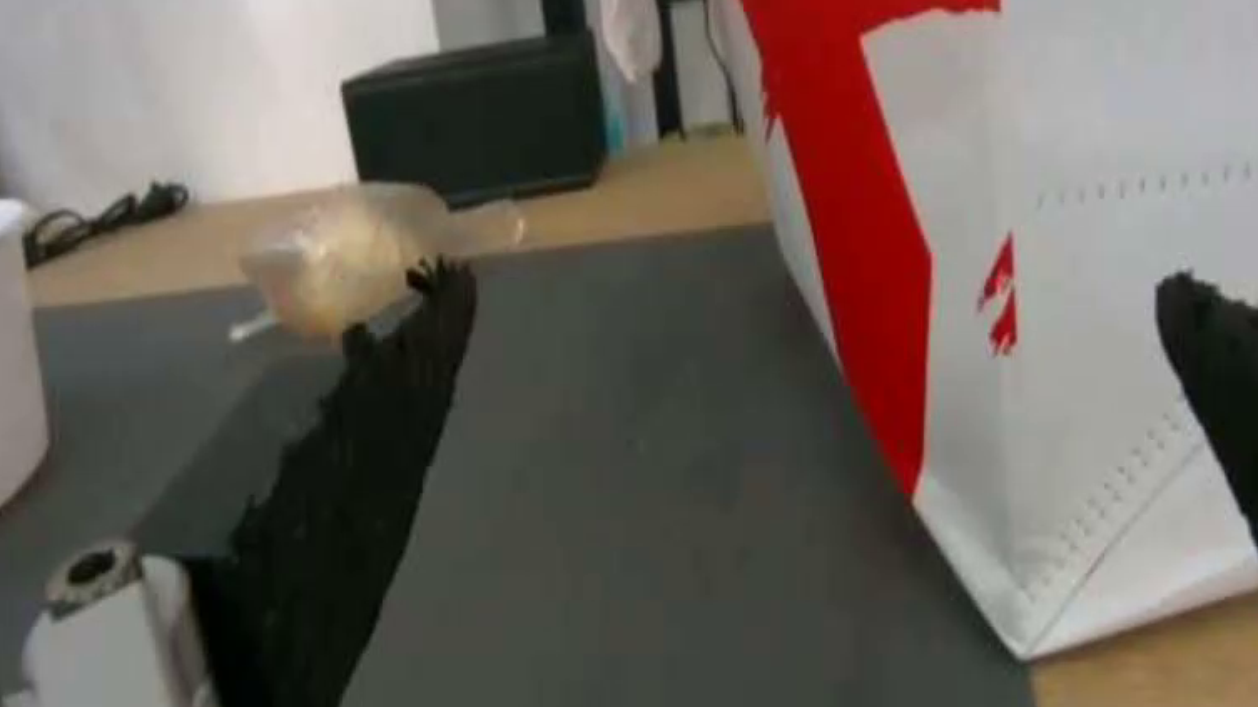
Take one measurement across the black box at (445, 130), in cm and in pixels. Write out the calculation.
Actual span ≈ 20.9 cm
Opposite edges: (354, 145), (601, 105)
Apparent span = √((601 - 354)² + (145 - 105)²) = 250 px
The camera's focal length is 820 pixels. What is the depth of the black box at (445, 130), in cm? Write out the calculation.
Distance from the camera = focal length × actual span / apparent span = 820 × 20.9 / 250 = 68.6 cm
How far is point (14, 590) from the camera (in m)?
0.324
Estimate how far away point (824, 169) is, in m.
0.239
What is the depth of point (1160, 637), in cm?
22.8
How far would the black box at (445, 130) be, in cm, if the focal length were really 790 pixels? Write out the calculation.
Distance from the camera = focal length × actual span / apparent span = 790 × 20.9 / 250 = 66.0 cm
